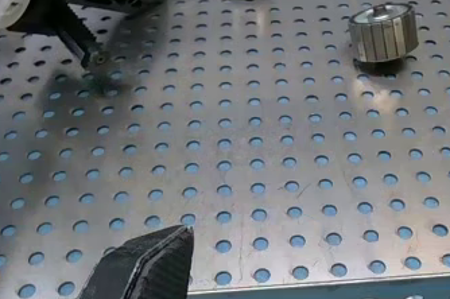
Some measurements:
the metal roller at [383, 31] span across: 1.3 in
